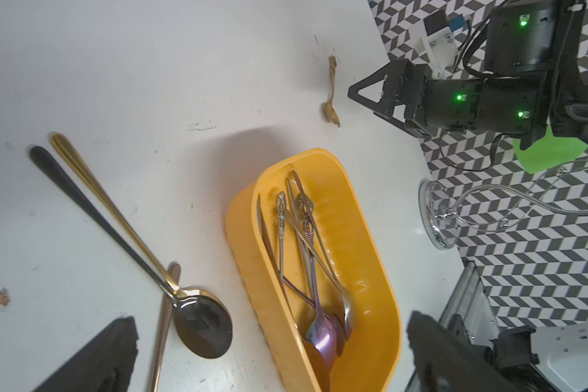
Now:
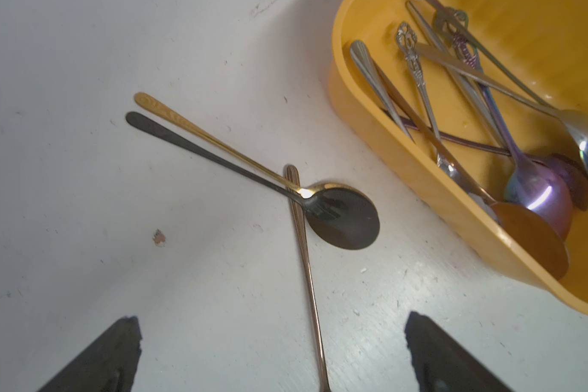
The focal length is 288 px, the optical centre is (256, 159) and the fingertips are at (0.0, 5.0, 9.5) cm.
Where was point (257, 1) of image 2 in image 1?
[198, 121]
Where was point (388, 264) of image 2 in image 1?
[222, 377]
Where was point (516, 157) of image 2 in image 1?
[317, 309]
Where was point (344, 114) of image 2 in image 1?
[232, 238]
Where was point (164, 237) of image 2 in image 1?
[8, 299]
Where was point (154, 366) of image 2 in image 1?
out of view
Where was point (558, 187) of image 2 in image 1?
[332, 336]
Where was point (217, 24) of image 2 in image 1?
[161, 117]
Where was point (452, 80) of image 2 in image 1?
[296, 242]
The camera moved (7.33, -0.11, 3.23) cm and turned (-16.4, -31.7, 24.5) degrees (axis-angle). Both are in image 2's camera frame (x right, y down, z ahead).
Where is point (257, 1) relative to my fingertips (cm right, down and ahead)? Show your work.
Match in image 1: (198, 121)
Lens distortion: small
Without the rotation = (198, 121) rotated by (16.4, 31.7, -24.5) degrees = (328, 24)
Parallax in x = 328 - 257 = 71 px
Pixels from centre = 328 - 256 = 72 px
Depth = (focal length * move right - pixels from centre * move ahead) / parallax = (288 * 7.33 - 72 * 3.23) / 71 = (2111.04 - 232.56) / 71 = 1878.48 / 71 = 26.5 cm
Right of the camera: about 0.2 cm
Down from the camera: about -13.8 cm
Offset = (right, down, depth) - fingertips = (0.2, -13.8, 26.5) - (0.0, 5.0, 9.5) = (0.2, -18.8, 17.0) cm
Would the fingertips close on that exact spot? no
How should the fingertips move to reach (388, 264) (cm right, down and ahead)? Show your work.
Match in image 1: (222, 377)
Lens distortion: small, but non-square pixels can throw off triangulation
Depth by eye: about 22.3 cm
Right of the camera: about 10.1 cm
Down from the camera: about 7.5 cm
Offset = (right, down, depth) - fingertips = (10.1, 7.5, 22.3) - (0.0, 5.0, 9.5) = (10.1, 2.5, 12.8) cm
Would the fingertips close on that exact spot? no
